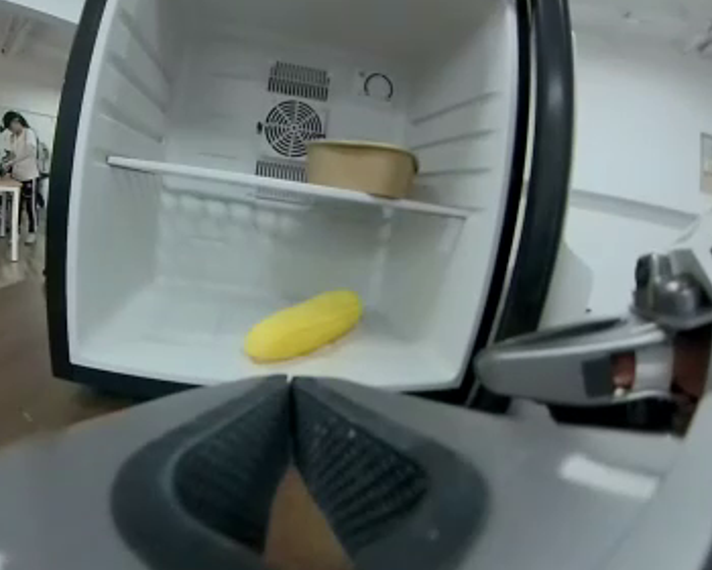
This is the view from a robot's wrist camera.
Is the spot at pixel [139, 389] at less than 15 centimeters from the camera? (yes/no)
no
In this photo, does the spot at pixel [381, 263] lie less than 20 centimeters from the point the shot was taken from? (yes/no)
no
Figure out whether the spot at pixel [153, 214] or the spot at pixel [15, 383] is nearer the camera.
the spot at pixel [15, 383]
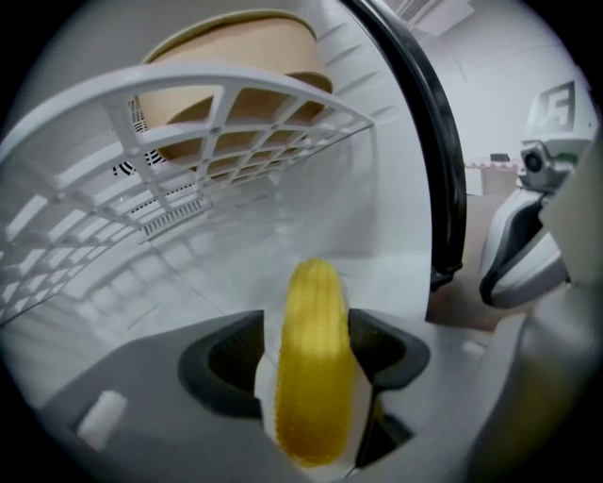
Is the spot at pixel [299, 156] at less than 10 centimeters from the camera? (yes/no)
no
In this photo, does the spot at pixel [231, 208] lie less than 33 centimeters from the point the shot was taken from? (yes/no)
yes
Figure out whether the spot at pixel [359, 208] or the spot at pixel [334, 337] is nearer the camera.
the spot at pixel [334, 337]
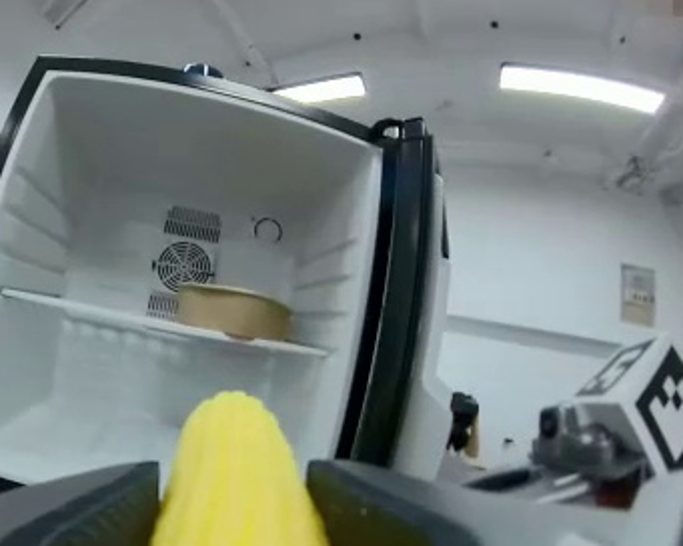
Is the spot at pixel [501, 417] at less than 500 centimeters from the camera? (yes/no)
yes
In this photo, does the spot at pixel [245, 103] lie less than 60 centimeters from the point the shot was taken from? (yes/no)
yes
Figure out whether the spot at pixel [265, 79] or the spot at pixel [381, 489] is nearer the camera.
the spot at pixel [381, 489]
